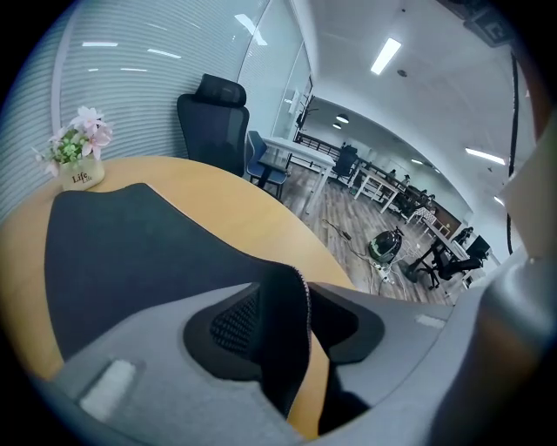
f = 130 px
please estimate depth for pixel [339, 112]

roughly 328 centimeters

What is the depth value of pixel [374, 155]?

roughly 366 centimeters

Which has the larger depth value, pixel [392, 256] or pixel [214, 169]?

pixel [392, 256]

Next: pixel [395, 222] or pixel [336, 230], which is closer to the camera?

pixel [336, 230]

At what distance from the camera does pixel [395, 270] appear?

roughly 150 centimeters

